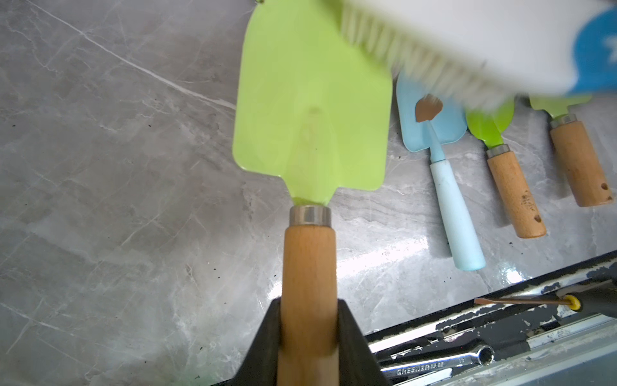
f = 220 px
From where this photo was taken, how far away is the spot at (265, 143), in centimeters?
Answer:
Estimated at 9 cm.
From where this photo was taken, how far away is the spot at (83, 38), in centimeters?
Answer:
Estimated at 22 cm.
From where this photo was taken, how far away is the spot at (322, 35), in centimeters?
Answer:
Estimated at 10 cm.
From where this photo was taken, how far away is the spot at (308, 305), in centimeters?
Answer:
Estimated at 7 cm.
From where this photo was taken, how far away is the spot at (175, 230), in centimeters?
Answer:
Estimated at 22 cm.
